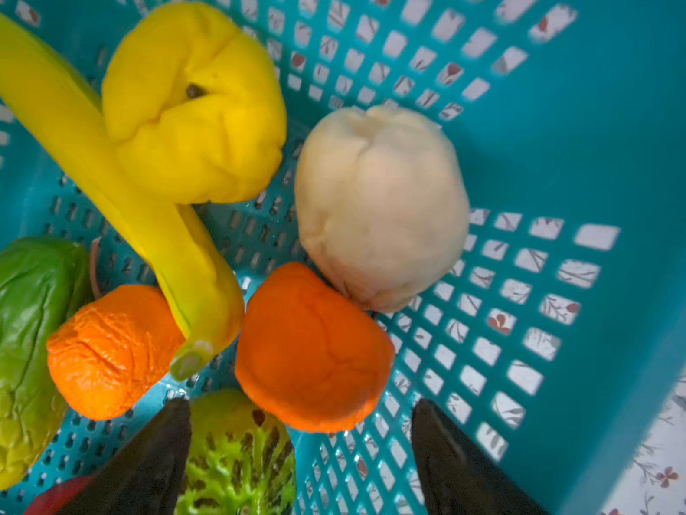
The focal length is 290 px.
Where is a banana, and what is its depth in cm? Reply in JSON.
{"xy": [104, 177], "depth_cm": 12.5}
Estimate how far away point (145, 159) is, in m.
0.10
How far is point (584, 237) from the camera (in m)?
0.08
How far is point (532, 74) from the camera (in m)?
0.09
